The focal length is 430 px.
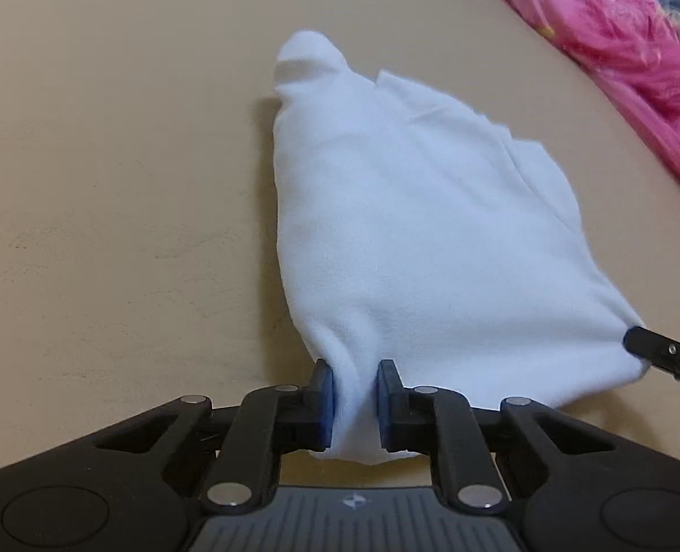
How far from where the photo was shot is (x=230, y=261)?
0.799 ft

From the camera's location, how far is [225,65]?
1.139ft

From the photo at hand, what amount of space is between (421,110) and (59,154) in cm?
25.9

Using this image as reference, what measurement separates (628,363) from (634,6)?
44.84 inches

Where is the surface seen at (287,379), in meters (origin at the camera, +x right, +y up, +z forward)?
(-0.027, -0.053, 0.217)

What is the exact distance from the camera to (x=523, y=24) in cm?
88.3

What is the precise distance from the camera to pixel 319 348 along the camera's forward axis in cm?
16.3

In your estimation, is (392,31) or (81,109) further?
(392,31)

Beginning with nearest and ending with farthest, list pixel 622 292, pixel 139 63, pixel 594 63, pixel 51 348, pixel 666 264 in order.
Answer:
1. pixel 51 348
2. pixel 139 63
3. pixel 622 292
4. pixel 666 264
5. pixel 594 63

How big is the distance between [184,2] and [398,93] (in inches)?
11.62

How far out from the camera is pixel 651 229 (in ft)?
1.701

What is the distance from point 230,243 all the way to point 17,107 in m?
0.215

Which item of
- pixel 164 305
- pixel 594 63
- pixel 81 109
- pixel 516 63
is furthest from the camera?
pixel 594 63

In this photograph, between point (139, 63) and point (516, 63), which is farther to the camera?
point (516, 63)

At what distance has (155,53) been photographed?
0.325 m

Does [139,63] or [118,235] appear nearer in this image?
[118,235]

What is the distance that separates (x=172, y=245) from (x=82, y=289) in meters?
0.060

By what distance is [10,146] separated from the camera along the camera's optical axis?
0.224 meters

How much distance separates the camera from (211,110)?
30.8 cm

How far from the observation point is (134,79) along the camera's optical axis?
0.298 m

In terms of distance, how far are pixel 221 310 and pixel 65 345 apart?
88mm

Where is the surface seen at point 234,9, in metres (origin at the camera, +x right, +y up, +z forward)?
(-0.125, 0.303, 0.412)

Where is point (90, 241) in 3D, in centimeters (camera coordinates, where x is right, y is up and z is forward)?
(-14.3, 1.9, 21.7)
